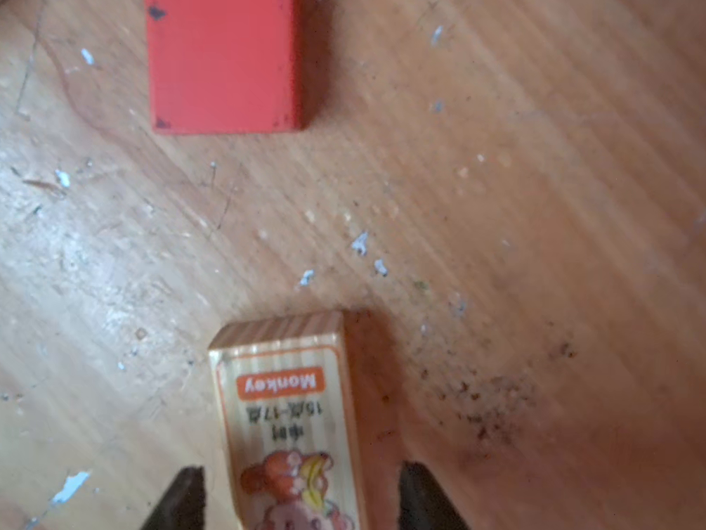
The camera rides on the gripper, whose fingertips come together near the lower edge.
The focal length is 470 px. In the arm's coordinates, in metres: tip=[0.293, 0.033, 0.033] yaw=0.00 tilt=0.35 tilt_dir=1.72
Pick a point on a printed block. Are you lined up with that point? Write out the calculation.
Printed block: pixel (296, 454)
Where the gripper would land: (308, 475)
Error right in the picture ~ -0.003 m
Error up in the picture ~ 0.004 m
Picture right, in the arm's axes = (cos(yaw), sin(yaw)) = (cos(0.00), sin(0.00)) = (1.000, 0.000)
Picture up, in the arm's axes = (-sin(yaw), cos(yaw)) = (0.000, 1.000)
Move = error right * picture right + error up * picture up = -0.003 * (1.000, 0.000) + 0.004 * (0.000, 1.000) = (-0.003, 0.004) m
Target = tip + move = (0.293, 0.033) + (-0.003, 0.004) = (0.290, 0.037) m
Length of the move = sqrt((-0.003)**2 + 0.004**2) = 0.005 m
Lined up (within 0.02 m)? 0.005 < 0.02, so yes
